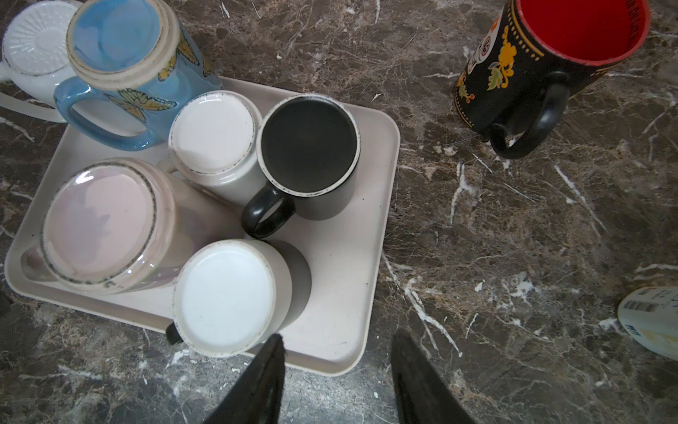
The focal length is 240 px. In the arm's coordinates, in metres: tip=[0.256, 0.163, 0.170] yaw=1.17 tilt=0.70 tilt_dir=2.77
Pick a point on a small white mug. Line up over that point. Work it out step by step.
Small white mug: at (215, 125)
Going straight down, the gripper lands at: (339, 298)
Gap right in the picture ≈ -0.103 m
Gap up in the picture ≈ 0.136 m
Picture right, in the arm's axes = (cos(yaw), sin(yaw)) = (cos(1.17), sin(1.17)) = (0.390, 0.921)
Picture up, in the arm's axes = (-sin(yaw), cos(yaw)) = (-0.921, 0.390)
Move = gap right · picture right + gap up · picture up = -0.103 · (0.390, 0.921) + 0.136 · (-0.921, 0.390) = (-0.165, -0.042) m
Target = tip + move = (0.256, 0.163) + (-0.165, -0.042) = (0.091, 0.121) m
Length of the move = √((-0.165)² + (-0.042)²) = 0.170 m
Lined up before moving (within 0.02 m)? 0.170 ≥ 0.02, so no
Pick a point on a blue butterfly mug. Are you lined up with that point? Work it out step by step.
Blue butterfly mug: at (140, 65)
Going straight down, the gripper lands at: (339, 298)
Gap right in the picture ≈ -0.142 m
Gap up in the picture ≈ 0.161 m
Picture right, in the arm's axes = (cos(yaw), sin(yaw)) = (cos(1.17), sin(1.17)) = (0.390, 0.921)
Picture up, in the arm's axes = (-sin(yaw), cos(yaw)) = (-0.921, 0.390)
Move = gap right · picture right + gap up · picture up = -0.142 · (0.390, 0.921) + 0.161 · (-0.921, 0.390) = (-0.204, -0.068) m
Target = tip + move = (0.256, 0.163) + (-0.204, -0.068) = (0.052, 0.095) m
Length of the move = √((-0.204)² + (-0.068)²) = 0.215 m
Lined up (within 0.02 m)? 0.215 ≥ 0.02, so no
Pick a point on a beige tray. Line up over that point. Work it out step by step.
Beige tray: at (340, 243)
Going straight down, the gripper lands at: (339, 298)
Gap right in the picture ≈ 0.000 m
Gap up in the picture ≈ 0.053 m
Picture right, in the arm's axes = (cos(yaw), sin(yaw)) = (cos(1.17), sin(1.17)) = (0.390, 0.921)
Picture up, in the arm's axes = (-sin(yaw), cos(yaw)) = (-0.921, 0.390)
Move = gap right · picture right + gap up · picture up = 0.000 · (0.390, 0.921) + 0.053 · (-0.921, 0.390) = (-0.049, 0.021) m
Target = tip + move = (0.256, 0.163) + (-0.049, 0.021) = (0.207, 0.184) m
Length of the move = √((-0.049)² + 0.021²) = 0.053 m
Lined up before moving (within 0.02 m)? 0.053 ≥ 0.02, so no
